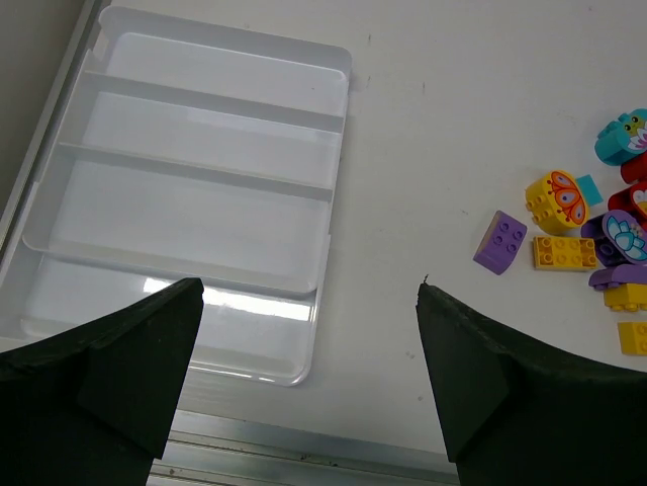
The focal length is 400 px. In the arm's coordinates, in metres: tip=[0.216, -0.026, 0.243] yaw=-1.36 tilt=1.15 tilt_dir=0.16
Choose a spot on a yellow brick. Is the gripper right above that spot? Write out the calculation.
Yellow brick: pixel (633, 337)
Going straight down, the gripper lands at: (292, 328)
Offset right in the picture ≈ 0.337 m
Offset up in the picture ≈ -0.007 m
Picture right, in the arm's axes = (cos(yaw), sin(yaw)) = (cos(-1.36), sin(-1.36)) = (0.209, -0.978)
Picture up, in the arm's axes = (-sin(yaw), cos(yaw)) = (0.978, 0.209)
Move = offset right * picture right + offset up * picture up = 0.337 * (0.209, -0.978) + (-0.007) * (0.978, 0.209) = (0.064, -0.331) m
Goal = tip + move = (0.216, -0.026) + (0.064, -0.331) = (0.280, -0.357) m
Distance to move = sqrt(0.064^2 + (-0.331)^2) = 0.337 m
Lined up (within 0.02 m)? 0.337 >= 0.02, so no
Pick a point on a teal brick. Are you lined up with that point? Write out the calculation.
Teal brick: pixel (619, 139)
Going straight down, the gripper lands at: (292, 328)
Offset right in the picture ≈ 0.346 m
Offset up in the picture ≈ 0.202 m
Picture right, in the arm's axes = (cos(yaw), sin(yaw)) = (cos(-1.36), sin(-1.36)) = (0.209, -0.978)
Picture up, in the arm's axes = (-sin(yaw), cos(yaw)) = (0.978, 0.209)
Move = offset right * picture right + offset up * picture up = 0.346 * (0.209, -0.978) + 0.202 * (0.978, 0.209) = (0.270, -0.296) m
Goal = tip + move = (0.216, -0.026) + (0.270, -0.296) = (0.486, -0.322) m
Distance to move = sqrt(0.270^2 + (-0.296)^2) = 0.401 m
Lined up (within 0.02 m)? 0.401 >= 0.02, so no
